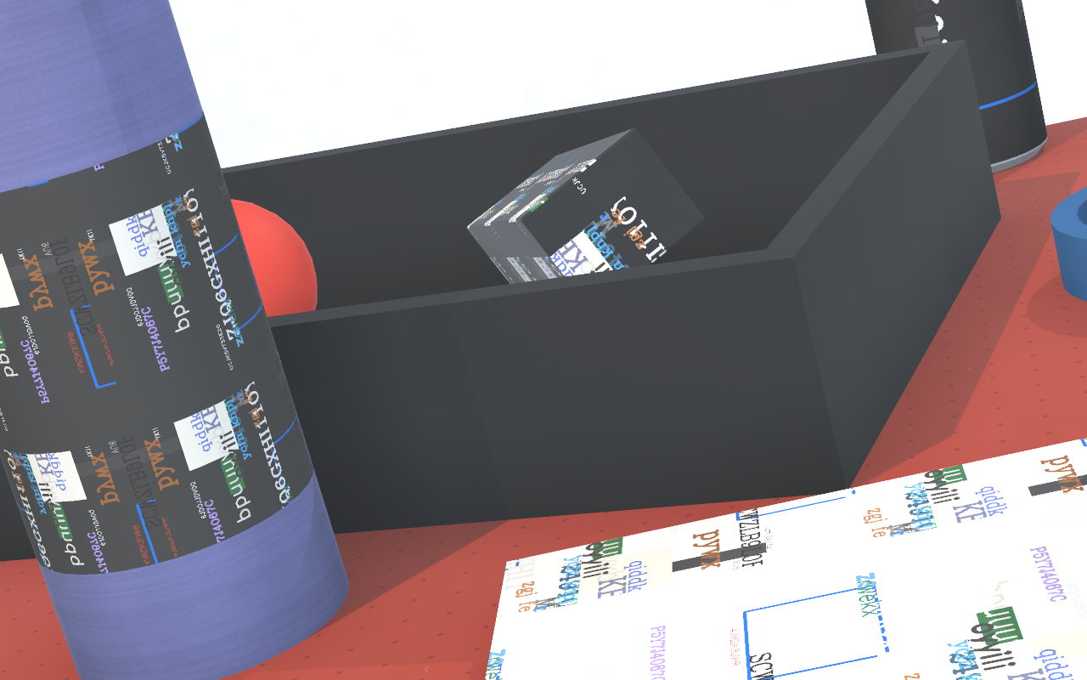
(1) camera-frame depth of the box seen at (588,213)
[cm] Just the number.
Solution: 69.2
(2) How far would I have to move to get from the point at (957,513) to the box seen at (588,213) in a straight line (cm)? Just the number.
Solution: 18.2
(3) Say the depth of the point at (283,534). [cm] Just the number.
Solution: 62.2
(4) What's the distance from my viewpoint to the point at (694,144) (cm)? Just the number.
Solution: 87.7
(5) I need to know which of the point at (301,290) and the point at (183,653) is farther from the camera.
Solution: point at (301,290)
